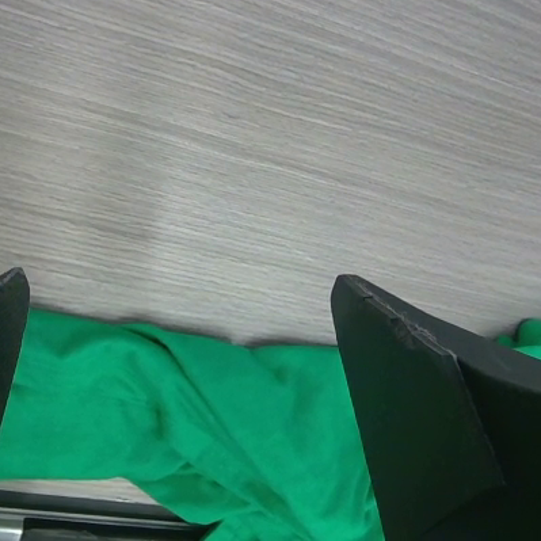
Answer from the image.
Along the tool axis, the green cloth @ (239, 435) sits beyond the tool tip by 15 mm.
In this image, the green cloth @ (239, 435) sits on the gripper's right.
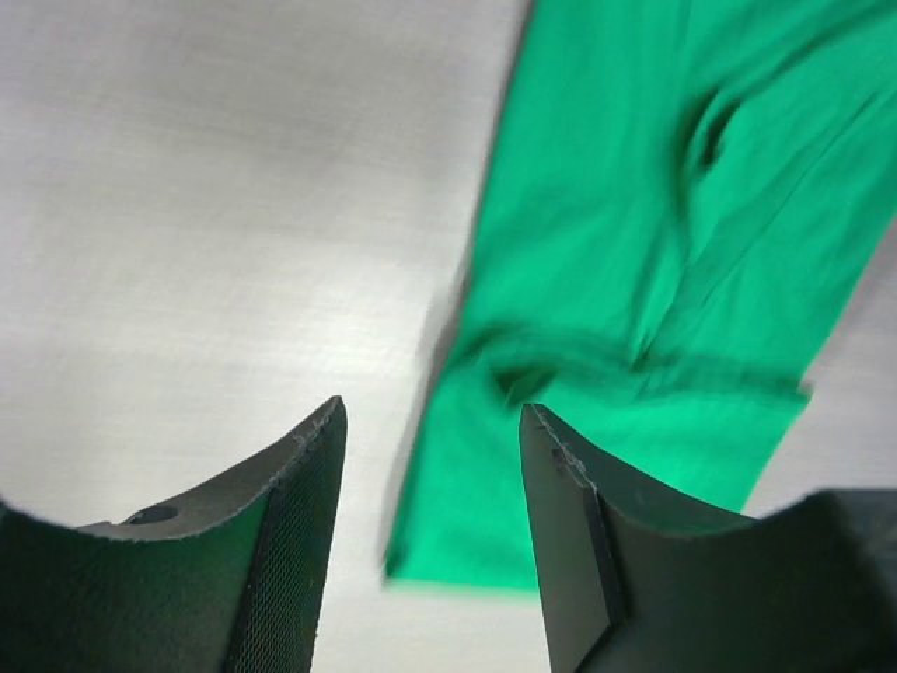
Along the tool axis, the green cloth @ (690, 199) sits beyond the tool tip by 132 mm.
In this image, the green cloth sits on the gripper's right.
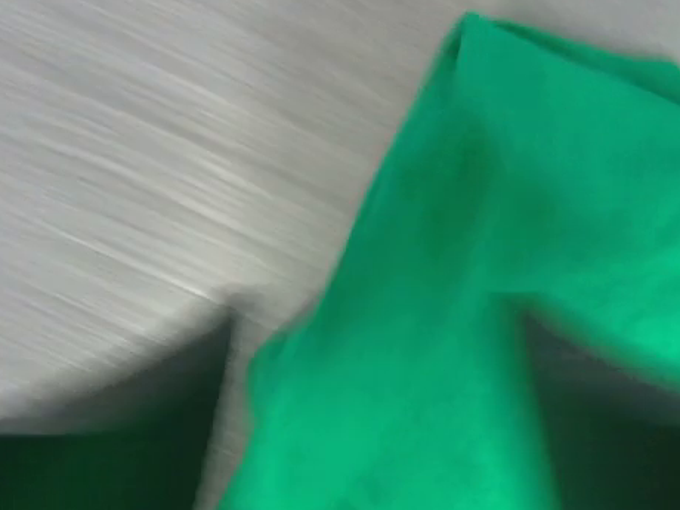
Along the tool axis, the green cloth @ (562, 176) sits beyond the tool tip by 43 mm.
In this image, the green cloth sits on the gripper's right.
